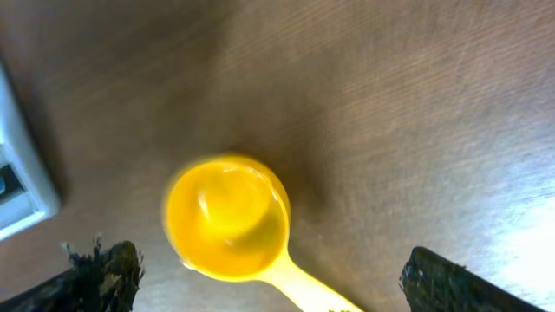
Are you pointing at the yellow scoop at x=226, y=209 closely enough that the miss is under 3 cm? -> no
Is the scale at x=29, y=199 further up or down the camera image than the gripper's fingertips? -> up
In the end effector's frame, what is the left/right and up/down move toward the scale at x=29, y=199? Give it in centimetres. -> left 18.5 cm, down 4.6 cm
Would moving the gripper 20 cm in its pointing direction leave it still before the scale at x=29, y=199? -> no
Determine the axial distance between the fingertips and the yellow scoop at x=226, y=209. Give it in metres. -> 0.067 m
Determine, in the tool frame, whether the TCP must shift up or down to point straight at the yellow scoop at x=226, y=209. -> down
